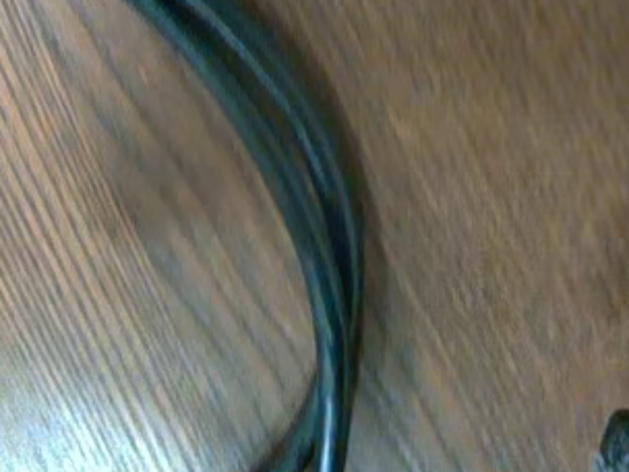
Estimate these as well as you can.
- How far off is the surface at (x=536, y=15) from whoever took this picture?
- 104 mm
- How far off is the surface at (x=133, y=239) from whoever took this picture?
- 118 mm
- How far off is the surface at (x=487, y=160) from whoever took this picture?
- 110 mm
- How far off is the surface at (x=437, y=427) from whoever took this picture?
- 123 mm
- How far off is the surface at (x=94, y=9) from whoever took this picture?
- 108 mm
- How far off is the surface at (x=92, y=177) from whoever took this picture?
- 116 mm
